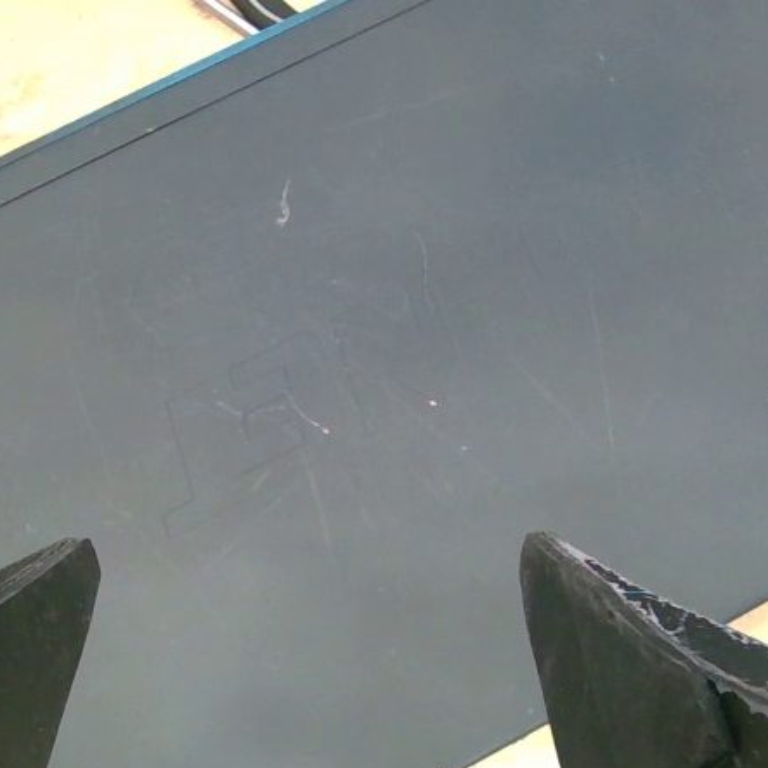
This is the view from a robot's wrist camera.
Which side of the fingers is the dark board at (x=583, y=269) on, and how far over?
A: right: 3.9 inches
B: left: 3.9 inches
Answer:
A
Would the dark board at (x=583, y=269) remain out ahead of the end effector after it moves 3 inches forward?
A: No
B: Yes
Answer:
B
